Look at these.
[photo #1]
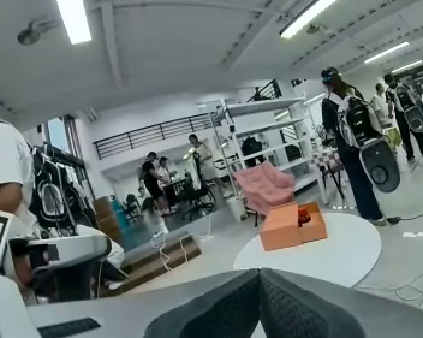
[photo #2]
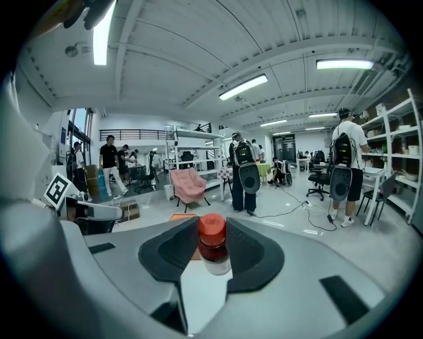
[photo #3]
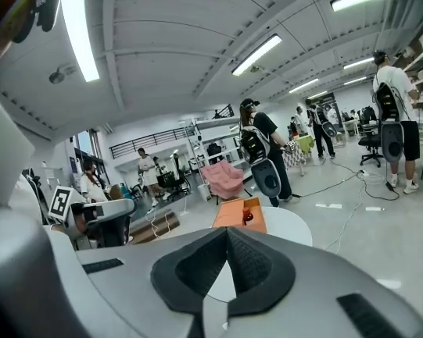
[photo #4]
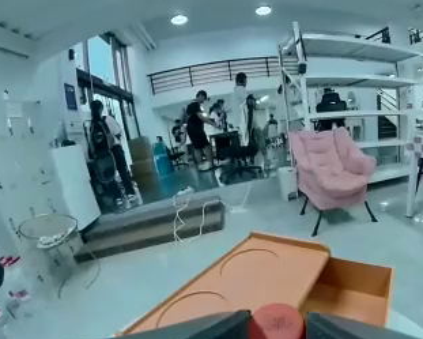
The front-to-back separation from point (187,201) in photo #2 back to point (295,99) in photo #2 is 0.32 metres.
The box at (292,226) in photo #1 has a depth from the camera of 0.55 metres.
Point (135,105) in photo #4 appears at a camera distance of 7.63 metres.
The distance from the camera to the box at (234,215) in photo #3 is 0.54 metres.
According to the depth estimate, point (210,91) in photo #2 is 2.18 metres from the camera.
